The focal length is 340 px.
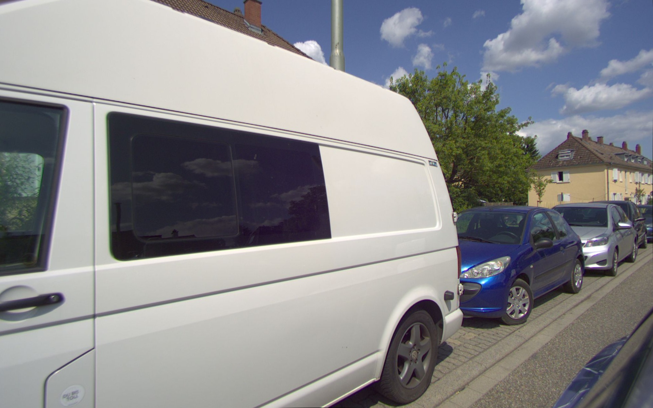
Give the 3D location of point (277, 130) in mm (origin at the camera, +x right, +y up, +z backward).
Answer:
(-238, 355, -1790)

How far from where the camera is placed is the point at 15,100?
121cm

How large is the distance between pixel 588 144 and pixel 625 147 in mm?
17447

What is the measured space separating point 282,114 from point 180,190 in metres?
0.66

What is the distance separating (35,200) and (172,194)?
0.51 metres

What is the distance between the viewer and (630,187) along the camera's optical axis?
43.5 metres

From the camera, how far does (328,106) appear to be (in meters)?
2.14

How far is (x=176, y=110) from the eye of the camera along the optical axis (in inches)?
59.1

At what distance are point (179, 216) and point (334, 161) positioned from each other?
3.07 ft

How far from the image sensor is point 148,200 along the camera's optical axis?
1.49m

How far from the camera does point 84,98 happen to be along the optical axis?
134cm

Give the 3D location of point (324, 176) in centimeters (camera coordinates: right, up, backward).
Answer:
(2, 14, -208)

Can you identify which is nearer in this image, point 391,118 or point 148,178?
point 148,178

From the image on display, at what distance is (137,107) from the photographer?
145 centimetres

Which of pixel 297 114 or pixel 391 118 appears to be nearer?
pixel 297 114

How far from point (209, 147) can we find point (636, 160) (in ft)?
206

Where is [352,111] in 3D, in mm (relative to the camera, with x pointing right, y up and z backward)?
(218, 613, -2416)

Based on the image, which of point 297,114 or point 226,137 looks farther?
point 297,114

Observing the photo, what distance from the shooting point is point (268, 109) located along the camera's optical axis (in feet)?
5.86

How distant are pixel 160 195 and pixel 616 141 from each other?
236 ft

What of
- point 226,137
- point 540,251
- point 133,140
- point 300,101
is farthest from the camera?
point 540,251

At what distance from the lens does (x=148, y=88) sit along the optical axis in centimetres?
149

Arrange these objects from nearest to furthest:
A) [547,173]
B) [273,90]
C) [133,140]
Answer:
1. [133,140]
2. [273,90]
3. [547,173]
